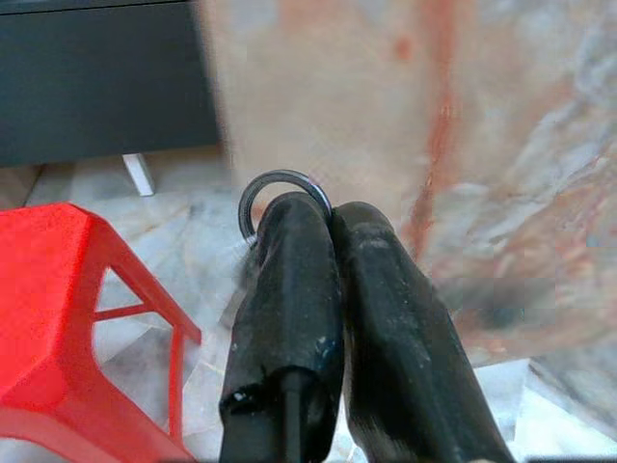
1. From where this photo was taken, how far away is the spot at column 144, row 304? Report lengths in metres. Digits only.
0.668
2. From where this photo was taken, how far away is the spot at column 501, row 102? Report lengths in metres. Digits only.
0.253
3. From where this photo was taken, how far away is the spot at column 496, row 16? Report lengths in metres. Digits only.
0.215
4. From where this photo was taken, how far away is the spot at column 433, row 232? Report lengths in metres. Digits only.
0.323
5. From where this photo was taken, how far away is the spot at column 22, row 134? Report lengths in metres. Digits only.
0.846
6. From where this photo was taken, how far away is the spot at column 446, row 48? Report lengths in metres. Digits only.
0.223
